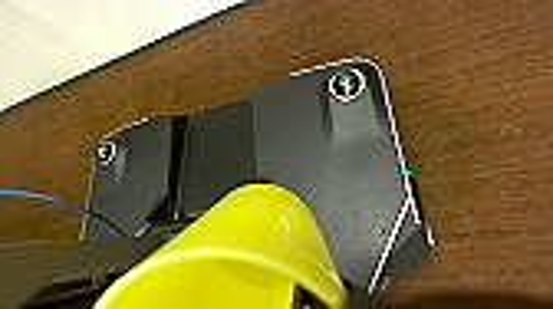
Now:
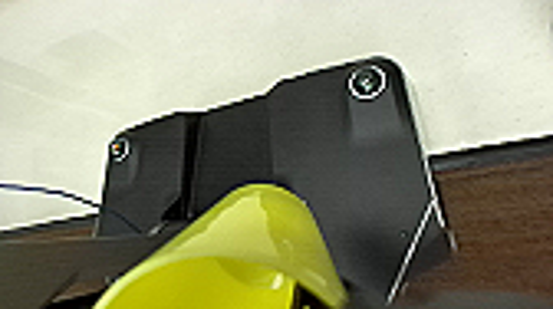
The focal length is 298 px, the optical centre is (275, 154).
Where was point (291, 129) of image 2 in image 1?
[274, 131]
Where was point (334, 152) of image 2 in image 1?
[315, 153]
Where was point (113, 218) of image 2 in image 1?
[97, 221]
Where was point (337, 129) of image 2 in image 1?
[318, 131]
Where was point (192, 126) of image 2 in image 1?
[179, 129]
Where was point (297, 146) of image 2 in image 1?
[281, 147]
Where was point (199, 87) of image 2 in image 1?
[185, 89]
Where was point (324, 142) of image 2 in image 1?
[306, 144]
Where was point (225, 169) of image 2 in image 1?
[211, 170]
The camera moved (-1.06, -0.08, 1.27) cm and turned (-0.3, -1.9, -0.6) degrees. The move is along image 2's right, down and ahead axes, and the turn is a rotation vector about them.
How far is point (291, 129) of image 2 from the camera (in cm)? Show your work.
Same point in image 1: (274, 131)
Lens distortion: small
Without the rotation = (274, 131) rotated by (0.3, 1.9, 0.6) degrees = (284, 129)
Shift in x = 284 - 291 = -7 px, too small to triangulate
Depth ≈ 50.3 cm
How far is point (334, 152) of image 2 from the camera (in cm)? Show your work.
Same point in image 1: (315, 153)
Lens distortion: small
Without the rotation = (315, 153) rotated by (0.3, 1.9, 0.6) degrees = (325, 152)
Shift in x = 325 - 334 = -9 px, too small to triangulate
Depth ≈ 46.3 cm
